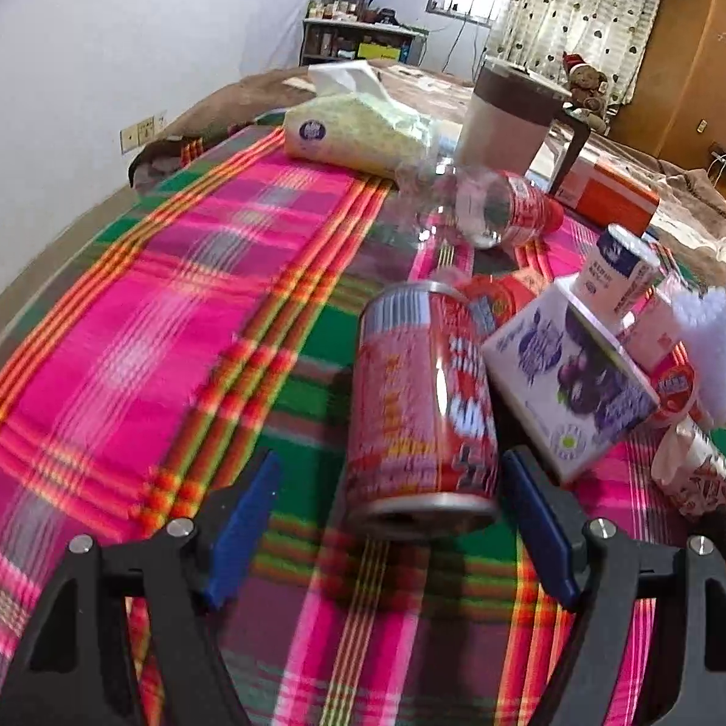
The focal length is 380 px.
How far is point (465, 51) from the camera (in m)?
1.870
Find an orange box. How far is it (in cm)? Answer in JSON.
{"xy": [602, 189], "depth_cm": 33.7}
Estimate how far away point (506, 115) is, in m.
0.272
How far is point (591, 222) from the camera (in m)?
0.367
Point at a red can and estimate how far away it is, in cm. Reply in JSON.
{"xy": [423, 455], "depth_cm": 9.8}
